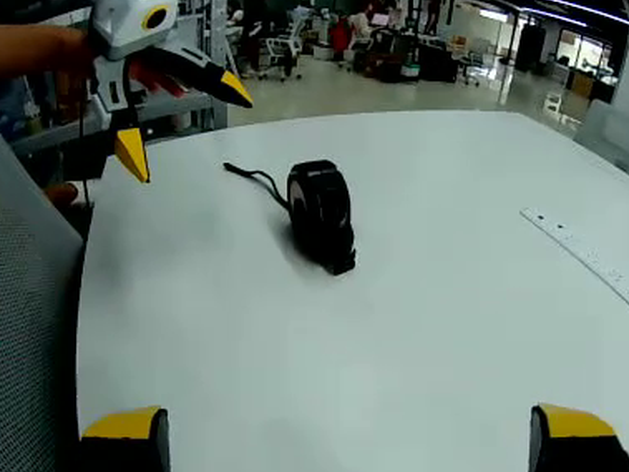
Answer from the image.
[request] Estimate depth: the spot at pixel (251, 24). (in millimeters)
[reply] Around 3825 mm.
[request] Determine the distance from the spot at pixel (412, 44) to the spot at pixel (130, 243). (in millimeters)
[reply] About 5077 mm.
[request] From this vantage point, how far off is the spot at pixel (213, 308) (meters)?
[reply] Approximately 0.305 m.
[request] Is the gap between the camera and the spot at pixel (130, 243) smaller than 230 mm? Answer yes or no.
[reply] no
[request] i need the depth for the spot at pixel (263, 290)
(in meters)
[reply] Maybe 0.325 m.
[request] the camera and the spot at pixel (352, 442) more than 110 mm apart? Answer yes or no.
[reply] yes
